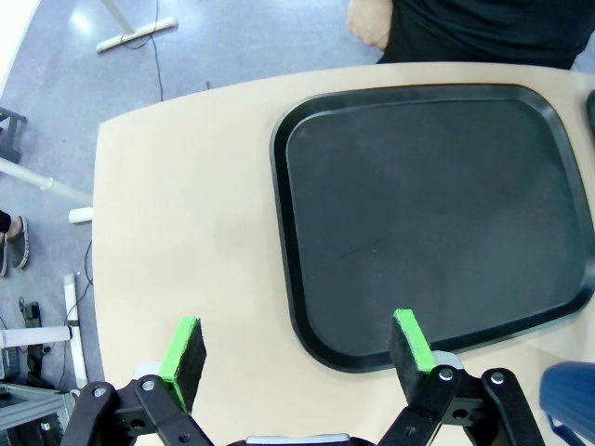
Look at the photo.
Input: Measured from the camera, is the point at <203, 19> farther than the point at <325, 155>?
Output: Yes.
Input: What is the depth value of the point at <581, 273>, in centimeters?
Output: 27.3
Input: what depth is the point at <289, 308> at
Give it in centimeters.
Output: 28.6
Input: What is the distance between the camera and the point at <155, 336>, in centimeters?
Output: 30.6
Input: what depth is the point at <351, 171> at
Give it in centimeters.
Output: 31.5
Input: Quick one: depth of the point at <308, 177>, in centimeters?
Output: 31.7
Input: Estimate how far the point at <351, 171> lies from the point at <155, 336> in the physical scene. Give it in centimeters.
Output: 25.3
